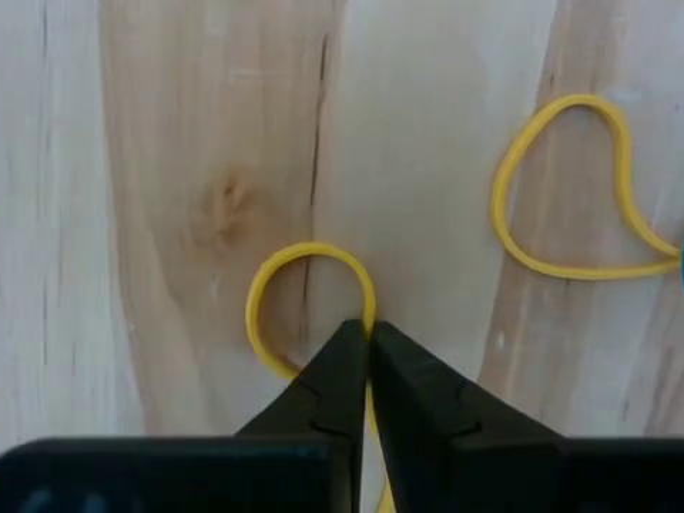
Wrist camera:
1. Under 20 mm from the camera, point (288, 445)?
nope
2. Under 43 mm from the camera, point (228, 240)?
nope
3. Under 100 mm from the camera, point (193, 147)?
yep
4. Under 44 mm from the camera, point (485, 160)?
nope
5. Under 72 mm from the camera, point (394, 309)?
nope
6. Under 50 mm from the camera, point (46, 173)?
nope
